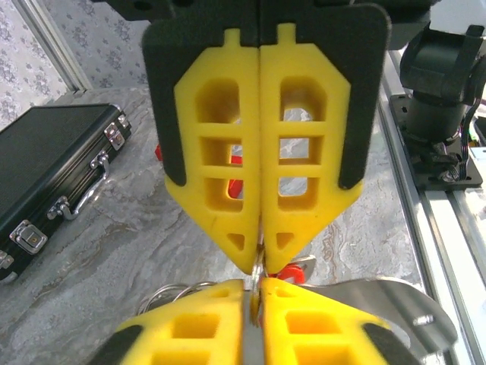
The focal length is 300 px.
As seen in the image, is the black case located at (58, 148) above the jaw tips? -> Yes.
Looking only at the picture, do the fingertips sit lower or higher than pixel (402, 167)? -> Lower.
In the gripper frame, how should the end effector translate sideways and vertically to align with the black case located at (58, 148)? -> 27.6cm to the left, then 6.7cm down.
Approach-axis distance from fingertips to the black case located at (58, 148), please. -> 33.2cm.
